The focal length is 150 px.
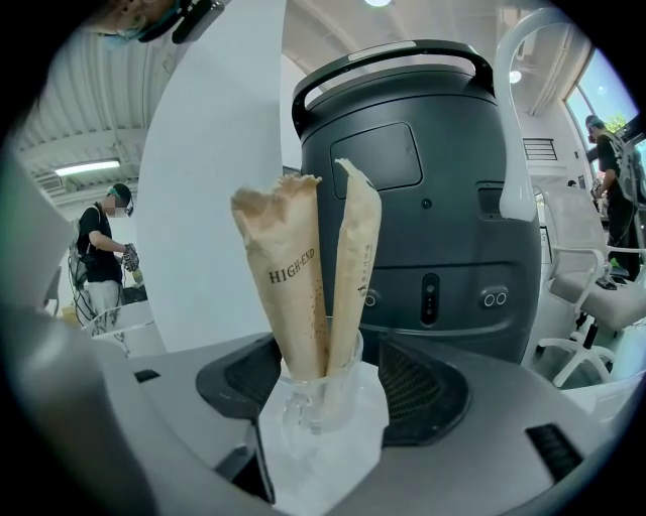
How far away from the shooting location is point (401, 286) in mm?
245

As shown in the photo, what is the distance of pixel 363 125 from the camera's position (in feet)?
0.757

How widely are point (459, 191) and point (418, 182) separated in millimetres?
69

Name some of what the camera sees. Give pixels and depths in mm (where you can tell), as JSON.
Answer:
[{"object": "clear cup", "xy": [321, 404]}, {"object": "dark grey machine", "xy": [424, 202], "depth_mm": 209}]

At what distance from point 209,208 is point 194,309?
0.148 meters

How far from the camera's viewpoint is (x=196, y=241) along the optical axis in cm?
17.4

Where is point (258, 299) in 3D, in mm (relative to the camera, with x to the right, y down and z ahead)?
(-115, 73, 248)

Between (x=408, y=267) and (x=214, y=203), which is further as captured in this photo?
(x=408, y=267)

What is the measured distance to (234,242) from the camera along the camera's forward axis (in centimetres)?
21.8

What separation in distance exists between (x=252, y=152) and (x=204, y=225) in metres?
0.160

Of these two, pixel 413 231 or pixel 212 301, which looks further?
pixel 413 231

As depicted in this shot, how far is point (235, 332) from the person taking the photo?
8.37 inches

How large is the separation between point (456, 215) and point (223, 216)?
14.18 inches

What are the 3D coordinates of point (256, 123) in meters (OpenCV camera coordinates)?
(-0.135, -0.268, 0.229)

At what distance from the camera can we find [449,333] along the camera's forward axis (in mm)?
211

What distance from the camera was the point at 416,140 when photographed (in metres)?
0.196

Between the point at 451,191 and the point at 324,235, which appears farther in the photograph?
the point at 324,235

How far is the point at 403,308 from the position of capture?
0.247 m
